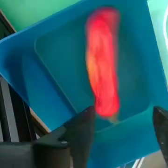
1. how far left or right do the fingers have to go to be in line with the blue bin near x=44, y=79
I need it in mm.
left by 85
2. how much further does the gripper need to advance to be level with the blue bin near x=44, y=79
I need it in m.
0.076
